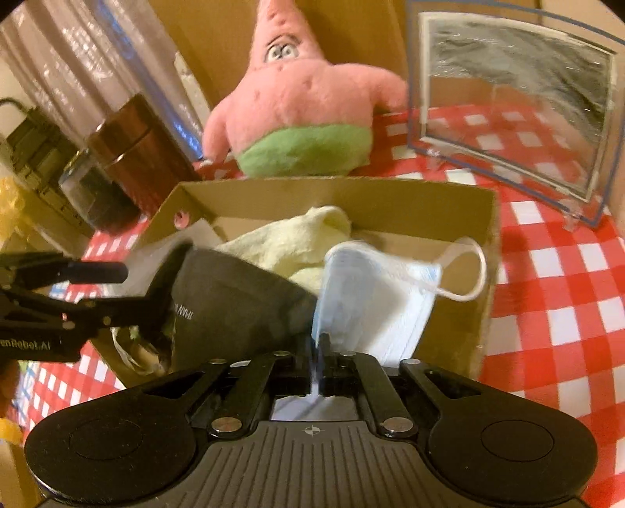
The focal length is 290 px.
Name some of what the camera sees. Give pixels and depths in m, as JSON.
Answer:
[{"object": "blue face mask", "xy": [375, 297], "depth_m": 0.133}]

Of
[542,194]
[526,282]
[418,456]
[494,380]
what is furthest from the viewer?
[542,194]

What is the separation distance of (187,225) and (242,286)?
22.6 centimetres

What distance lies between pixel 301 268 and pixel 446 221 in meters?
0.12

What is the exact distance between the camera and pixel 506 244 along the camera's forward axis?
20.4 cm

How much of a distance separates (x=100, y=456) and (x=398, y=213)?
0.767ft

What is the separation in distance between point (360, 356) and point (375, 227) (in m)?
0.17

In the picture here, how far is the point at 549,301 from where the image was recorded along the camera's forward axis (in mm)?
165

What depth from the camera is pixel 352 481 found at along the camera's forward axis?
4.0cm

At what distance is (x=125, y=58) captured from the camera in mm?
925

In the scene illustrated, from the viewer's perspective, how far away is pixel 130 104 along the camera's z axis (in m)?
0.28

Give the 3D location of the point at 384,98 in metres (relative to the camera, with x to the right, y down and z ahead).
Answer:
(0.075, -0.177, 0.258)

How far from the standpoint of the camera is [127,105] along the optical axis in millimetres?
276

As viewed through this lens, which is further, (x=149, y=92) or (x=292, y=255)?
(x=149, y=92)

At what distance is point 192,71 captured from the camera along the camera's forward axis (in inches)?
13.33

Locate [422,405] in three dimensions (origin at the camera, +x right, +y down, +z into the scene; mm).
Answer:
(29, 36, 67)

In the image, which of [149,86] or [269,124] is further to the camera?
[149,86]

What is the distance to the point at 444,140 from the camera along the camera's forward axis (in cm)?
25.7
